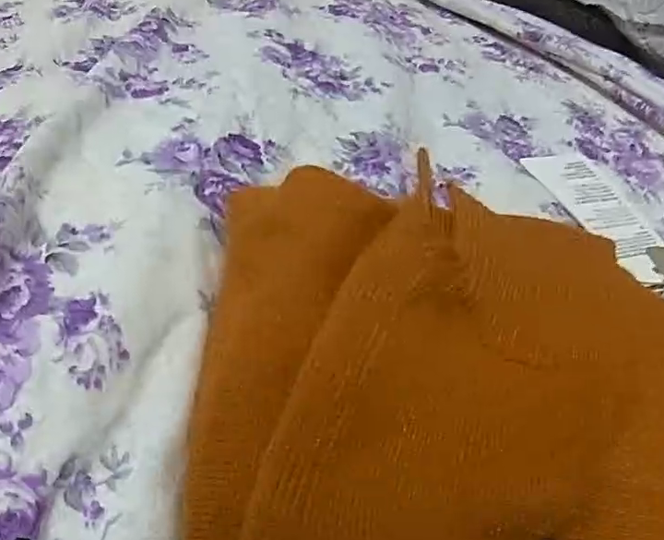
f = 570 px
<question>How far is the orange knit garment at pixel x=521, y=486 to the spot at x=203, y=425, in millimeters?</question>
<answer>approx. 69 millimeters</answer>
